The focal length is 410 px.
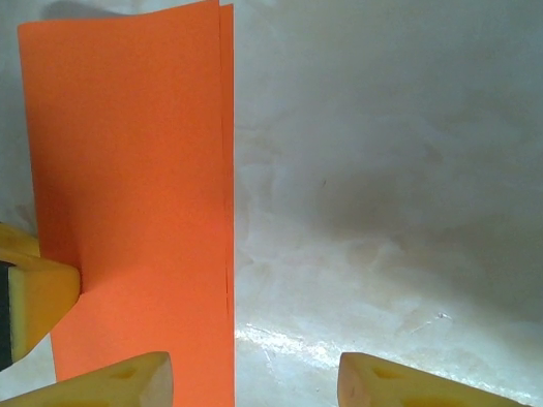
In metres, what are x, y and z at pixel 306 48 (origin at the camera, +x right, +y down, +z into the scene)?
(0.010, -0.045, 0.119)

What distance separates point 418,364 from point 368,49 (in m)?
0.090

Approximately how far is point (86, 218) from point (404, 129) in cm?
13.0

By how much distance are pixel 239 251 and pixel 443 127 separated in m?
0.074

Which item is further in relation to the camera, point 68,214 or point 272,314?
point 68,214

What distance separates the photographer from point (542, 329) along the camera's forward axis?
0.335 feet

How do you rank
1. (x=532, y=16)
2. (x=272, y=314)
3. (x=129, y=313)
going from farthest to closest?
(x=129, y=313) → (x=272, y=314) → (x=532, y=16)

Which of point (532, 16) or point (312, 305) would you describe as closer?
point (532, 16)

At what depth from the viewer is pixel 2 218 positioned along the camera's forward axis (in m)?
0.207

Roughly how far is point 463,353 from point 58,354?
6.85 inches

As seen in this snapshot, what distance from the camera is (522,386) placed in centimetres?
10.6

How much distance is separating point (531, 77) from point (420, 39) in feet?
0.089

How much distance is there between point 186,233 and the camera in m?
0.148

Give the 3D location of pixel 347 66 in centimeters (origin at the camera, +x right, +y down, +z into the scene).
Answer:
(2.1, -3.8, 11.5)

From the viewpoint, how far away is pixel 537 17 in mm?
94

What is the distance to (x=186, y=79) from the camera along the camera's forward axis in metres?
0.139

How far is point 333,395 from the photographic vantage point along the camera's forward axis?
0.133 meters

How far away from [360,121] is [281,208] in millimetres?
36

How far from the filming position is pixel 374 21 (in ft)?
0.361

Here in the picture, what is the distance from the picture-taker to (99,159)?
0.159 m

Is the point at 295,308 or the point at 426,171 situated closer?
the point at 426,171

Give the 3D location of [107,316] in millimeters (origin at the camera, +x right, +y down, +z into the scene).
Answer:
(-70, 49, 169)

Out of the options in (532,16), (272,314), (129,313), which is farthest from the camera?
(129,313)
